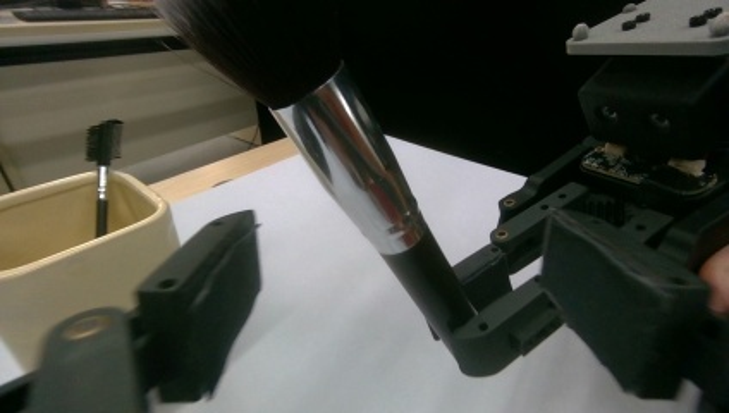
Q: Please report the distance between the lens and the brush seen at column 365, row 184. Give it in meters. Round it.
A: 0.09 meters.
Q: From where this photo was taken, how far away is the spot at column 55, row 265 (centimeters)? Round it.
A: 16 centimeters.
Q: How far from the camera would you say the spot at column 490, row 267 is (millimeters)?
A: 145 millimeters.
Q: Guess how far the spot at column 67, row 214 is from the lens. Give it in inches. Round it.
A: 9 inches.
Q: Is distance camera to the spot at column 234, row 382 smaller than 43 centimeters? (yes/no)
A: Yes.
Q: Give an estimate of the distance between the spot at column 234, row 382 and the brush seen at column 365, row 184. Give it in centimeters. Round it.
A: 20 centimeters.
